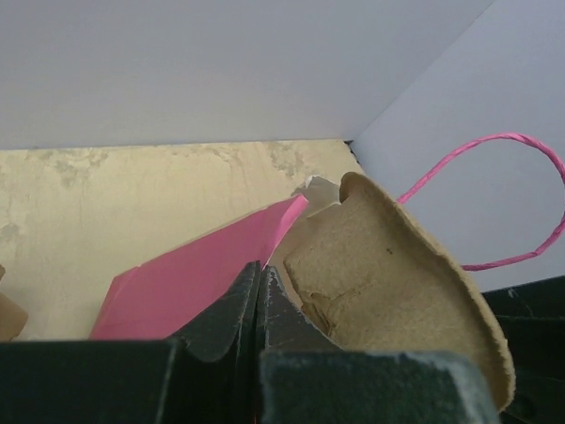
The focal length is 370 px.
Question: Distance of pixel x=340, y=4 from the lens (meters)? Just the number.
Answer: 0.485

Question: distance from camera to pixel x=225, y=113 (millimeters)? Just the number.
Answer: 563

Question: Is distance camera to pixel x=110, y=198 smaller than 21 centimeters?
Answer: no

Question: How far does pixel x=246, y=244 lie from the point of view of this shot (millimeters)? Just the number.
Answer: 166

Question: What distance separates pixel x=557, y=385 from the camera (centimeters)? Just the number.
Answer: 13.7

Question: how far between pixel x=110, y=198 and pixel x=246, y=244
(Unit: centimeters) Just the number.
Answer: 35.3

